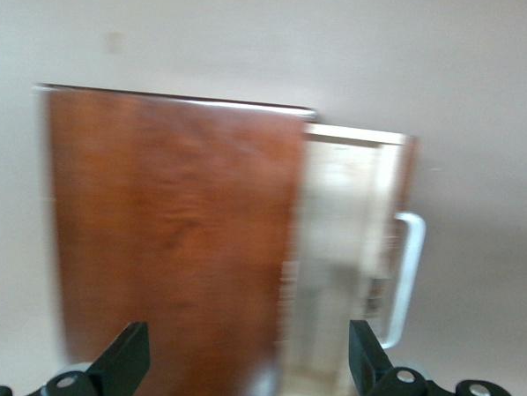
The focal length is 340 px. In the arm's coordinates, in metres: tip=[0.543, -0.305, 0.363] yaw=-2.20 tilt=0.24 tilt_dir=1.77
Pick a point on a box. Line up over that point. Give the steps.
Box: at (172, 235)
Going straight down, the gripper lands at: (288, 226)
Error right in the picture ≈ -0.115 m
Error up in the picture ≈ -0.013 m
Picture right, in the arm's axes = (cos(yaw), sin(yaw)) = (cos(-2.20), sin(-2.20)) = (-0.589, -0.808)
Picture up, in the arm's axes = (-sin(yaw), cos(yaw)) = (0.808, -0.589)
Move = error right × picture right + error up × picture up = -0.115 × (-0.589, -0.808) + (-0.013) × (0.808, -0.589) = (0.057, 0.101) m
New position = tip + move = (0.543, -0.305) + (0.057, 0.101) = (0.600, -0.204) m
Length of the move = √(0.057² + 0.101²) = 0.116 m
Already lined up (within 0.02 m)? 0.116 ≥ 0.02, so no
